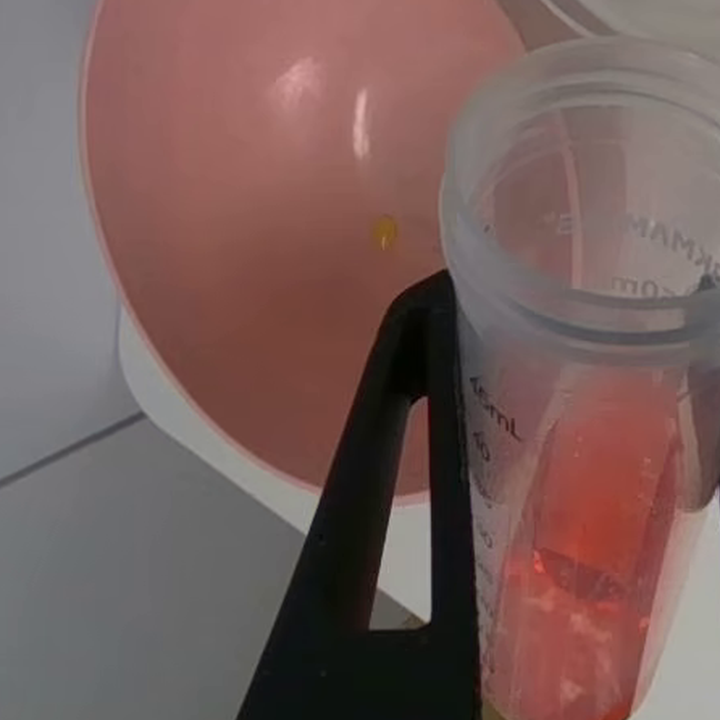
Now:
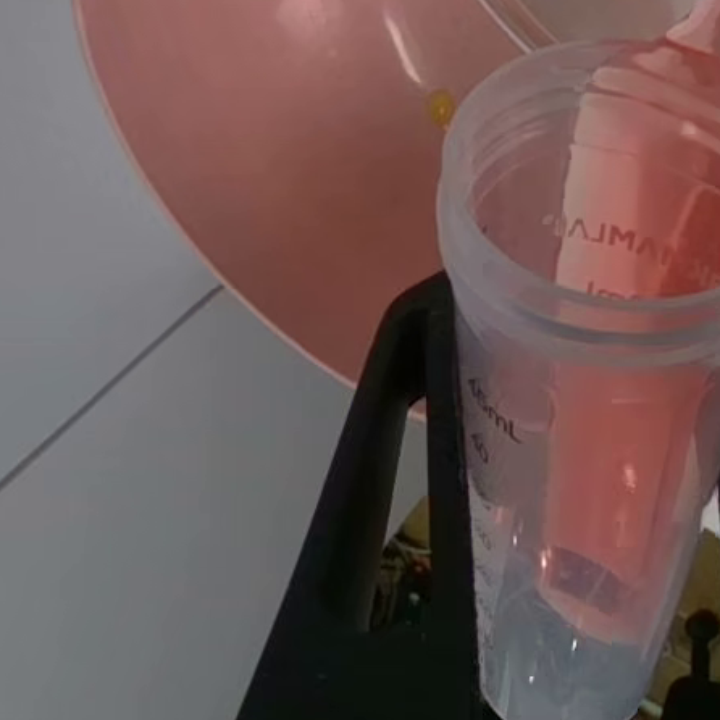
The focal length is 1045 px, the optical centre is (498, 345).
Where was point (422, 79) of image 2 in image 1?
[369, 181]
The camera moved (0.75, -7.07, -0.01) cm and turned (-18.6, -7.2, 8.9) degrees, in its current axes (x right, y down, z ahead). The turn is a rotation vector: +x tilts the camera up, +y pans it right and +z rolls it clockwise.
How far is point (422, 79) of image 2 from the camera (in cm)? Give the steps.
Same point in image 1: (369, 181)
Lens distortion: small
With the camera's turn undone = (369, 181) rotated by (18.6, 7.2, -8.9) degrees = (440, -180)
Parallax in y = -180 - 79 = -259 px
Pixels from centre = -180 - 345 = -525 px
Depth = (focal length * move down - pixels from centre * move ahead) / parallax = (1045 * (-7.07) - (-525) * (-0.01)) / (-259) = (-7388.15 - 5.25) / (-259) = -7393.4 / (-259) = 28.5 cm
